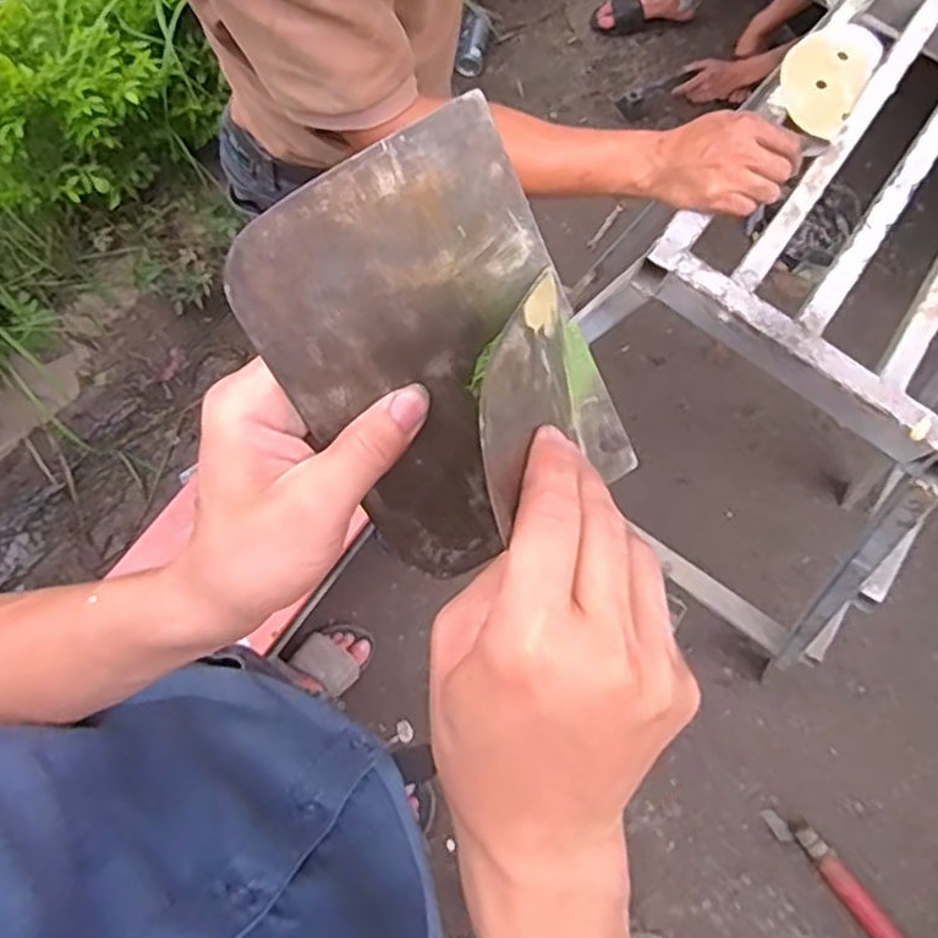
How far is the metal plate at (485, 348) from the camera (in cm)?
32.4
